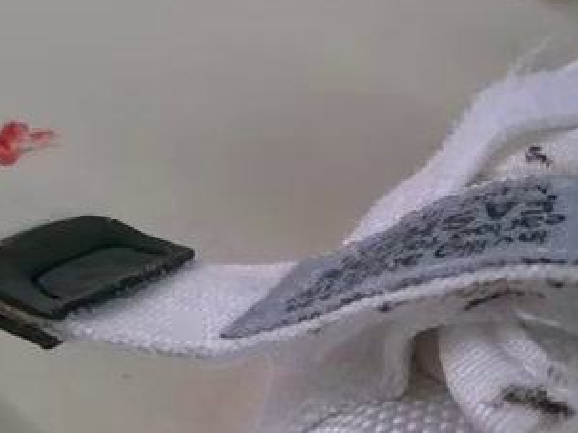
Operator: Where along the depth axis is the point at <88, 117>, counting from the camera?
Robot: ~174 mm.
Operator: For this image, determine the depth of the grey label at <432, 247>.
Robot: ~63 mm.
